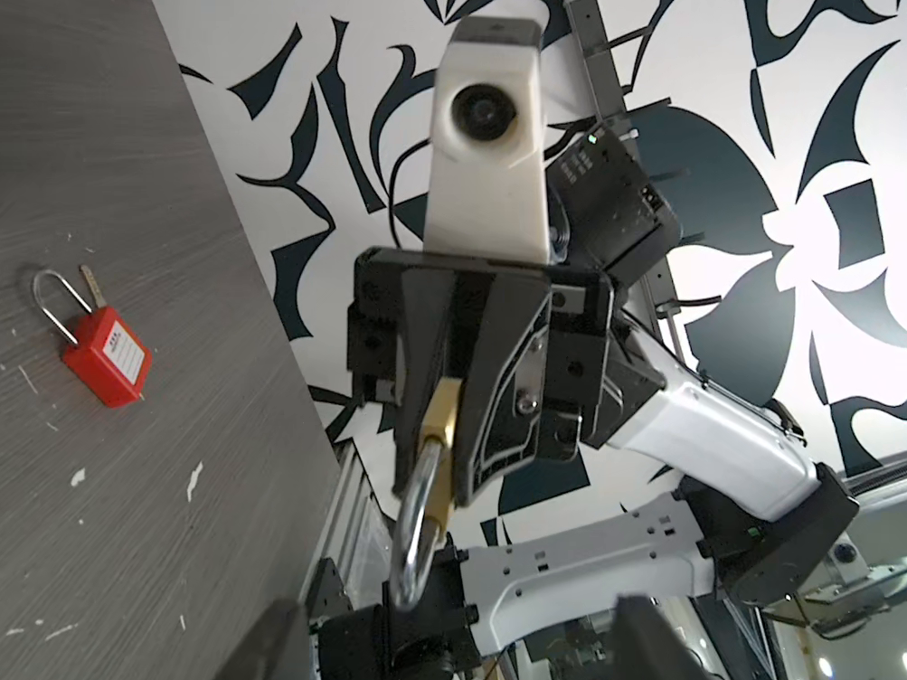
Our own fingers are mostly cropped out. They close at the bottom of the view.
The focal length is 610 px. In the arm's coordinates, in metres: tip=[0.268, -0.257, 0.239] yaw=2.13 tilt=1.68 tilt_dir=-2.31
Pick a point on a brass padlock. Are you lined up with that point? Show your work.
Brass padlock: pixel (437, 426)
Going straight down, the gripper lands: left of the image
Error right in the image ≈ -0.004 m
Error up in the image ≈ 0.071 m
Image right, in the arm's axes = (cos(yaw), sin(yaw)) = (cos(2.13), sin(2.13)) = (-0.531, 0.848)
Image up, in the arm's axes = (-sin(yaw), cos(yaw)) = (-0.848, -0.531)
Move = error right × image right + error up × image up = -0.004 × (-0.531, 0.848) + 0.071 × (-0.848, -0.531) = (-0.058, -0.041) m
Goal = tip + move = (0.268, -0.257) + (-0.058, -0.041) = (0.210, -0.298) m
Length of the move = √((-0.058)² + (-0.041)²) = 0.071 m
Lined up (within 0.02 m)? 0.071 ≥ 0.02, so no
